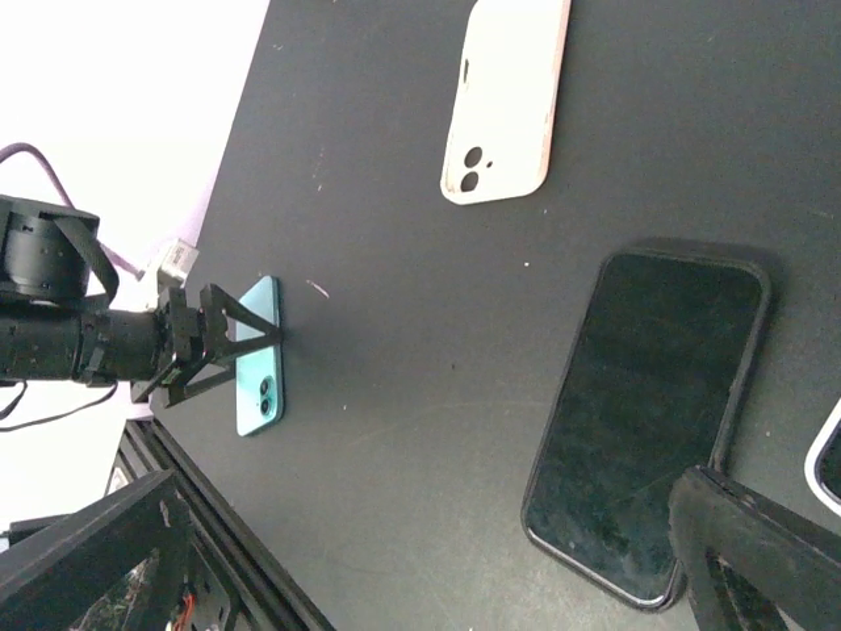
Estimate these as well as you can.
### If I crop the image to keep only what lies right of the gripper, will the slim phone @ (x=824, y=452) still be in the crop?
Yes

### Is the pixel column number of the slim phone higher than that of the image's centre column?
Yes

